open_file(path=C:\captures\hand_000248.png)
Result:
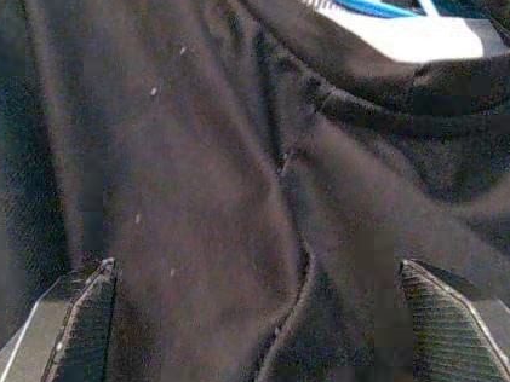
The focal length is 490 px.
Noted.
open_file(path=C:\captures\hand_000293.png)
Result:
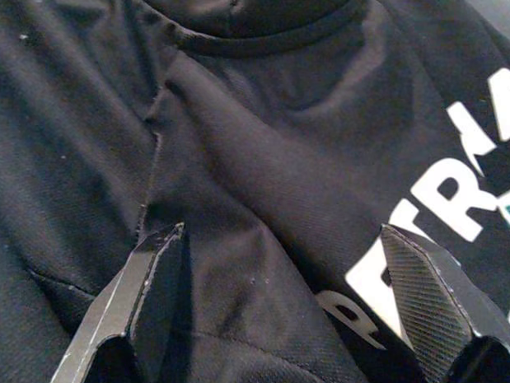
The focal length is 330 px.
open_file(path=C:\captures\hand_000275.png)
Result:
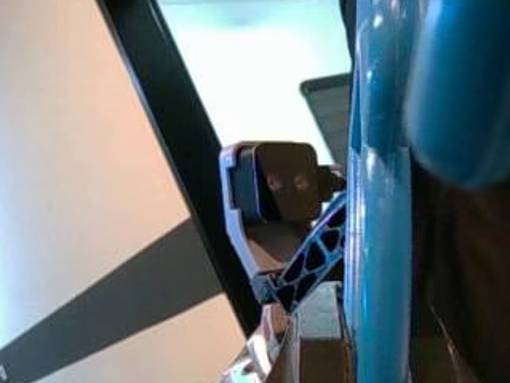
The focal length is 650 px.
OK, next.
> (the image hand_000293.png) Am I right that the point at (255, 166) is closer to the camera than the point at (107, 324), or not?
no
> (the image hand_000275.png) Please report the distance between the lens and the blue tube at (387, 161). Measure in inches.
Seen from the camera, the blue tube at (387, 161) lies at a depth of 3.0 inches.
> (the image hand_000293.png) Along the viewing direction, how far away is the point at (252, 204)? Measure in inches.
The point at (252, 204) lies at roughly 4.5 inches from the camera.
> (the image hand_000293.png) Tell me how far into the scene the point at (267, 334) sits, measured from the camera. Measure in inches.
Relative to the camera, the point at (267, 334) sits at a depth of 3.7 inches.
